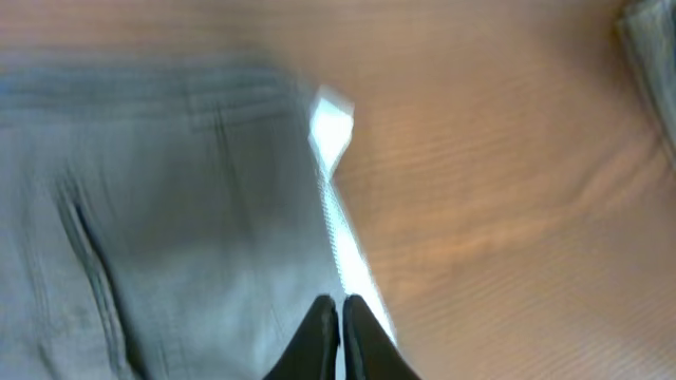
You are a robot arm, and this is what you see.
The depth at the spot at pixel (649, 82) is thirty-two centimetres.
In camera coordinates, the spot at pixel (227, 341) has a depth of nineteen centimetres.
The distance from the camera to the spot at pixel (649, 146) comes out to thirty-one centimetres.
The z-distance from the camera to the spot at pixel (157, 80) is twenty centimetres.
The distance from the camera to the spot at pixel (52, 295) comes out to seventeen centimetres.
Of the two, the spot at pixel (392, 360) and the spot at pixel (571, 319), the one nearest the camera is the spot at pixel (392, 360).
